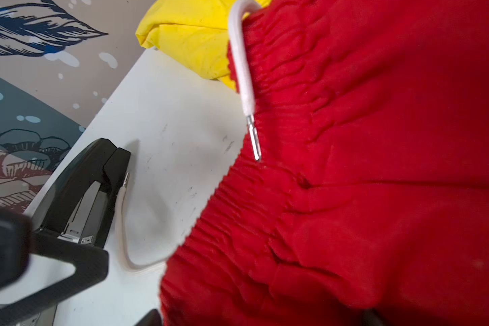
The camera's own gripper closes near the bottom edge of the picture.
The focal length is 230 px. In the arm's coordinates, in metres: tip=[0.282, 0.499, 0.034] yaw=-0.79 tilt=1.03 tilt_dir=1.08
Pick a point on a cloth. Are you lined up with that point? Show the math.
Cloth: pixel (184, 23)
Going straight down, the gripper lands at: (268, 319)
Offset right in the image ≈ -0.082 m
Offset up in the image ≈ 0.255 m
Image right, in the arm's axes = (cos(yaw), sin(yaw)) = (cos(-0.79), sin(-0.79)) = (0.704, -0.710)
Image up, in the arm's axes = (-sin(yaw), cos(yaw)) = (0.710, 0.704)
Move = offset right * image right + offset up * image up = -0.082 * (0.704, -0.710) + 0.255 * (0.710, 0.704) = (0.123, 0.238) m
Goal = tip + move = (0.282, 0.499) + (0.123, 0.238) = (0.405, 0.737) m
Length of the move = sqrt(0.123^2 + 0.238^2) = 0.268 m
Lined up (within 0.02 m)? 0.268 >= 0.02, so no
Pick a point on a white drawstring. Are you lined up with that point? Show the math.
White drawstring: pixel (245, 5)
Going straight down, the gripper lands at: (268, 319)
Offset right in the image ≈ 0.014 m (as if seen from straight overhead; perspective puts the point's pixel left of the landing spot)
Offset up in the image ≈ 0.129 m
Image right, in the arm's axes = (cos(yaw), sin(yaw)) = (cos(-0.79), sin(-0.79)) = (0.704, -0.710)
Image up, in the arm's axes = (-sin(yaw), cos(yaw)) = (0.710, 0.704)
Move = offset right * image right + offset up * image up = 0.014 * (0.704, -0.710) + 0.129 * (0.710, 0.704) = (0.101, 0.081) m
Goal = tip + move = (0.282, 0.499) + (0.101, 0.081) = (0.383, 0.580) m
Length of the move = sqrt(0.101^2 + 0.081^2) = 0.129 m
Lined up (within 0.02 m)? 0.129 >= 0.02, so no
